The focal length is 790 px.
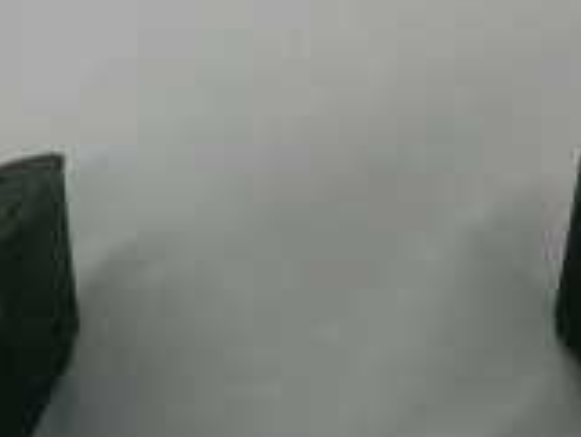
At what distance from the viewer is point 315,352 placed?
4.34 inches

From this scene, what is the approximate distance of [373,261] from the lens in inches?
4.58

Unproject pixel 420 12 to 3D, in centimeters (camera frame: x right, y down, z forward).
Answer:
(2.2, -3.5, 13.6)

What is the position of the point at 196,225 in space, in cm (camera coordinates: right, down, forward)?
(-1.4, 0.1, 11.9)

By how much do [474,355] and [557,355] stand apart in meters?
0.011

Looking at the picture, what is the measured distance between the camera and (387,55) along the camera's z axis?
0.435 feet

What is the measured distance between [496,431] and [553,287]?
0.021m

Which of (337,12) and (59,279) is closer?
(59,279)

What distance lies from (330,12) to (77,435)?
81 mm

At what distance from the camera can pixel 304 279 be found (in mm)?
115

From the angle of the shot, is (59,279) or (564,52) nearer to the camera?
(59,279)

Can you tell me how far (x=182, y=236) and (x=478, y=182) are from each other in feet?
0.152

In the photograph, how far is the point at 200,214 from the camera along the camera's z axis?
119 mm

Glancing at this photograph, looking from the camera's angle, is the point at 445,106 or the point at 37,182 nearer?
the point at 37,182

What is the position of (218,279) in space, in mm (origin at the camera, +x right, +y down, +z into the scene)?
(-11, 9, 115)

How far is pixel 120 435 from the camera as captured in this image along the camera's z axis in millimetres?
101

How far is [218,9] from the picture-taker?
136 mm

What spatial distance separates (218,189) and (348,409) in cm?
3.9

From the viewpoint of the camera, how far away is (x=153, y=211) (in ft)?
0.388

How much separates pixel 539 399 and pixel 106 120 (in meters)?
0.078

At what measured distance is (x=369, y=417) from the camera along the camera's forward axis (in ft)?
0.349
